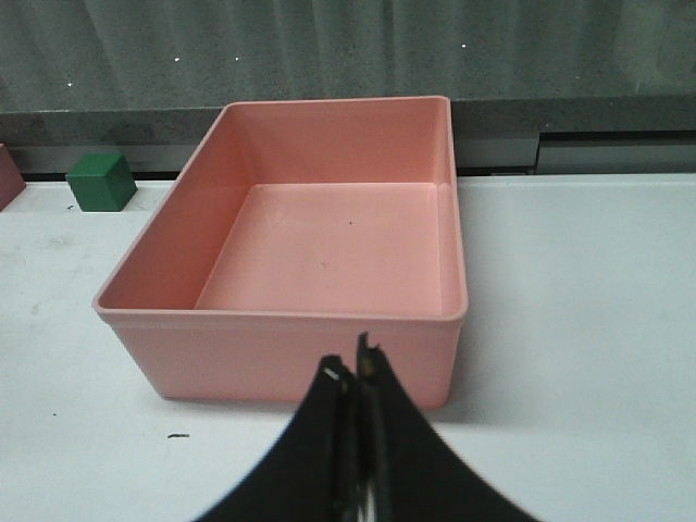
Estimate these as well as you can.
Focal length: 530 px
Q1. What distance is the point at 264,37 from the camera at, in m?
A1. The point at 264,37 sits about 0.770 m away.

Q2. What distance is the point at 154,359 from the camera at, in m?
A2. The point at 154,359 sits about 0.368 m away.

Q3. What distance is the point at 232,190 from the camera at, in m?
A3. The point at 232,190 sits about 0.570 m away.

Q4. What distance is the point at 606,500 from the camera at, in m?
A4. The point at 606,500 sits about 0.322 m away.

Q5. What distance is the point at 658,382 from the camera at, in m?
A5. The point at 658,382 sits about 0.383 m away.

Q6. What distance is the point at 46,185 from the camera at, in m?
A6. The point at 46,185 sits about 0.680 m away.

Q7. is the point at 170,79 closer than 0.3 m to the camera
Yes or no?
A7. No

